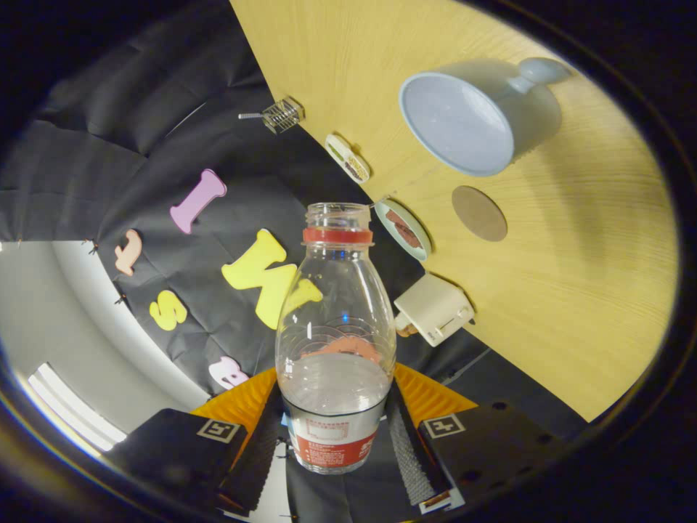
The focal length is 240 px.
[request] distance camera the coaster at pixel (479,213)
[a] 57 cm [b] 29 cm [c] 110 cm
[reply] [b] 29 cm
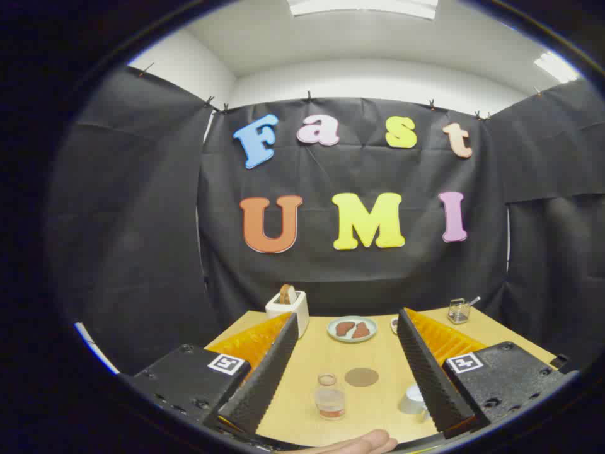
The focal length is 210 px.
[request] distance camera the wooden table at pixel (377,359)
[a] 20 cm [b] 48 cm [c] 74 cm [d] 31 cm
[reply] [b] 48 cm
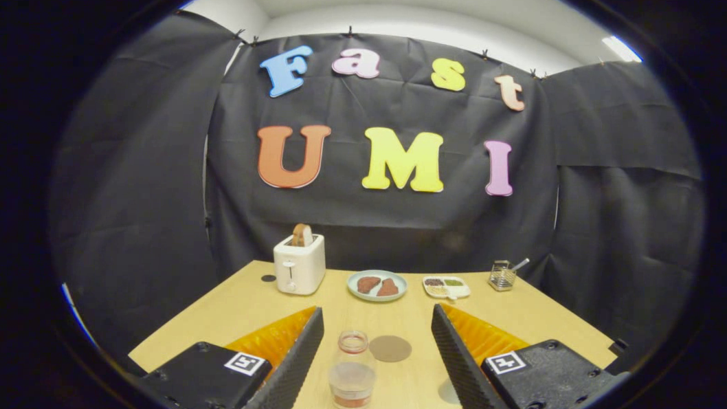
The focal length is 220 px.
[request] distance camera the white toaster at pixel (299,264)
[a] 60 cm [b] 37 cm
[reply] [a] 60 cm
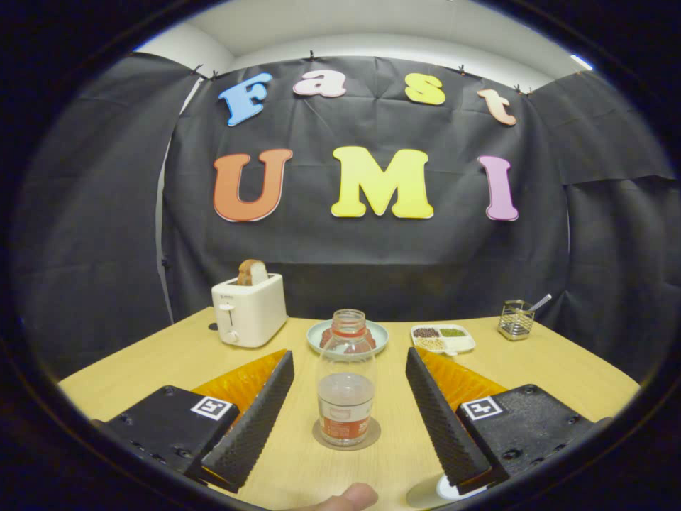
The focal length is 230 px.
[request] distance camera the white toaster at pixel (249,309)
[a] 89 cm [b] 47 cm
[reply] [b] 47 cm
